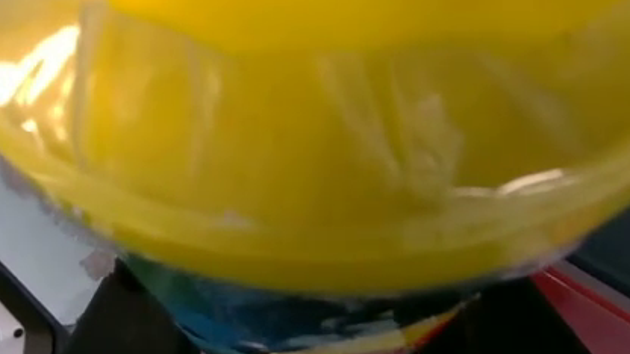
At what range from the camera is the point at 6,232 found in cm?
127.5

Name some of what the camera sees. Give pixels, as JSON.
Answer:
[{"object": "yellow-lidded can", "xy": [336, 86]}]

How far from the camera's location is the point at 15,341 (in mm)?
384

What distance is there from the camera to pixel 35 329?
39.4cm

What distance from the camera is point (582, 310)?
0.783 feet

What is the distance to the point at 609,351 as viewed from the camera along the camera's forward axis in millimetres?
243
